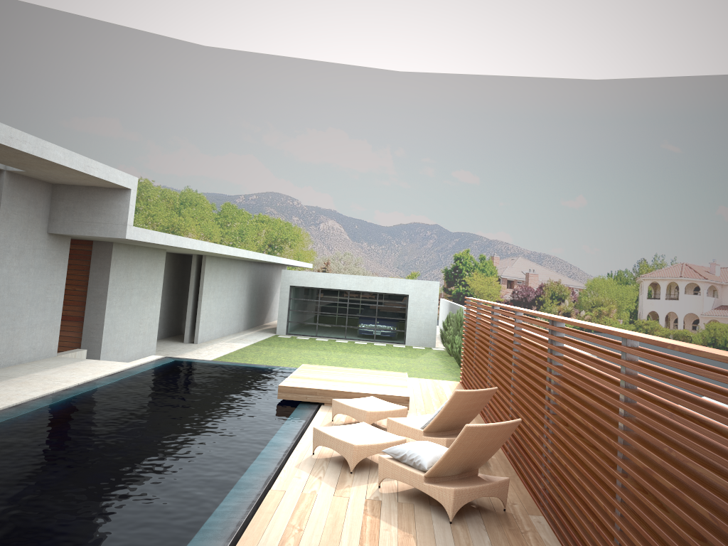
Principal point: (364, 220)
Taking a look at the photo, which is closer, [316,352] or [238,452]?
[238,452]

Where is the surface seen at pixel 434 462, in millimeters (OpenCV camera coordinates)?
(635, 2173, 5636)

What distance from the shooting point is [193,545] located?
174 inches

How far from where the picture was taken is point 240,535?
4.81 metres

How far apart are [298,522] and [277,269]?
2939 cm

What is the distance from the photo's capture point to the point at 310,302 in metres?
27.1

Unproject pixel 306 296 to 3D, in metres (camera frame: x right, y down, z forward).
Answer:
(-2.50, 3.30, 27.11)

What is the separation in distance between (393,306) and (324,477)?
20.8 meters

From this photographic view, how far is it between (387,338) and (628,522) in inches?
915

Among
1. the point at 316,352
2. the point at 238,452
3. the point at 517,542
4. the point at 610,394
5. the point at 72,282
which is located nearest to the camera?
the point at 610,394

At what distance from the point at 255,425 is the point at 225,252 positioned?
10.7 metres

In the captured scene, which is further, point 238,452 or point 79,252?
point 79,252

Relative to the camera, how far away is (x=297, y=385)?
31.7 feet

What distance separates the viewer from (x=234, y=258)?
23.5 m

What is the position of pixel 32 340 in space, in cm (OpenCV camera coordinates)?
(-601, 217, 1138)

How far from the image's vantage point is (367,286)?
26.9 meters

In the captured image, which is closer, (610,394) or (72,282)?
(610,394)

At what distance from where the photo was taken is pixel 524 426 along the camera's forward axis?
21.6 feet

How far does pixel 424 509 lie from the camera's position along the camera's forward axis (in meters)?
5.46

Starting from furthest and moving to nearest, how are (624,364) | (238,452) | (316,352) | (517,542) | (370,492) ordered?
(316,352) → (238,452) → (370,492) → (517,542) → (624,364)

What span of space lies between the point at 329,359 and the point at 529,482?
14056 mm

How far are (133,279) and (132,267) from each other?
32cm

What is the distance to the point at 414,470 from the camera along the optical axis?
560 cm
